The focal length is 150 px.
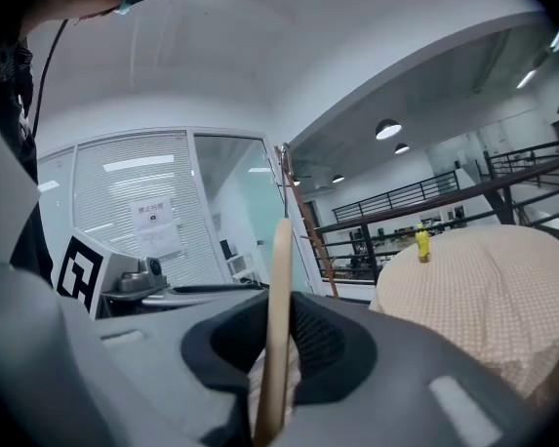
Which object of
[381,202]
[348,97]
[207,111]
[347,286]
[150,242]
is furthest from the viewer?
[381,202]

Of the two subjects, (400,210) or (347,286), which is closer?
(400,210)

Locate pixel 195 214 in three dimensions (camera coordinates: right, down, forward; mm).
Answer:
(-737, -78, 1195)

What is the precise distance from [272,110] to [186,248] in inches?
85.77

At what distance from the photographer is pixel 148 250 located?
3.008 ft

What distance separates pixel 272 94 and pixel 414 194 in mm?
6998

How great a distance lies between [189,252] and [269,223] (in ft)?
4.14

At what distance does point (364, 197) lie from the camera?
6.92 meters

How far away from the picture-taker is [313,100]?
1.39 metres

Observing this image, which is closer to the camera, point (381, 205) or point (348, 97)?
point (348, 97)

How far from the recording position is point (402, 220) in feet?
18.47

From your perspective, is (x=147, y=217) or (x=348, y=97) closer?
(x=147, y=217)

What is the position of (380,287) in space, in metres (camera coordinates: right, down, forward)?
(0.501, 0.322, 0.615)

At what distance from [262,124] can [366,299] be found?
2.67m

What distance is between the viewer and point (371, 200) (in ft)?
22.08

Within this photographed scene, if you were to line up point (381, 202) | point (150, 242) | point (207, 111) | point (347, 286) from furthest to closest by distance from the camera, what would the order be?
1. point (381, 202)
2. point (347, 286)
3. point (207, 111)
4. point (150, 242)

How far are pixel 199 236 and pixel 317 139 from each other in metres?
4.95

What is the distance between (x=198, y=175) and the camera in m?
1.25

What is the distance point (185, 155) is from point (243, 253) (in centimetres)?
260.2

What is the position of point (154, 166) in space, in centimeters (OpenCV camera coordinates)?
(-109.5, -48.9, 101.5)

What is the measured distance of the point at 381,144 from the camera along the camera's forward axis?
4.96 metres

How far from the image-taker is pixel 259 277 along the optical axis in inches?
121.88

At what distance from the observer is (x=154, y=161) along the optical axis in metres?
1.01
